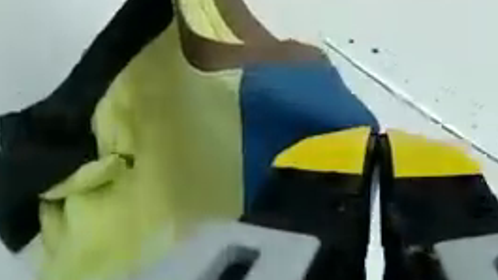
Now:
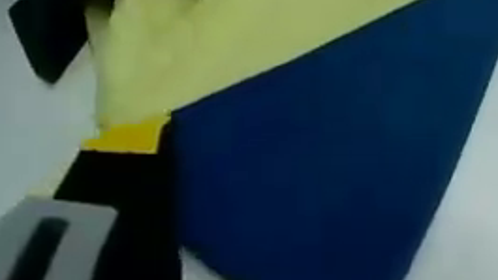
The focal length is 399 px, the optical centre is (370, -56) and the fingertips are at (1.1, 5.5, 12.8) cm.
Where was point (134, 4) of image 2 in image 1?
[80, 227]
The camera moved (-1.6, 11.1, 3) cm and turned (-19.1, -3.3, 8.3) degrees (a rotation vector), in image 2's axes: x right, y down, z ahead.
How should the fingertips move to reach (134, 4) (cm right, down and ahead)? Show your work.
Same point in image 1: (80, 227)
Lens distortion: too large to triangulate
Depth by eye ~ 19.3 cm
Right of the camera ~ -13.2 cm
Down from the camera ~ 3.3 cm
From the fingertips = (right, down, depth) - fingertips = (-13.2, 3.3, 19.3) - (1.1, 5.5, 12.8) = (-14.3, -2.2, 6.5) cm
If I closed now, would that point be between the fingertips? no
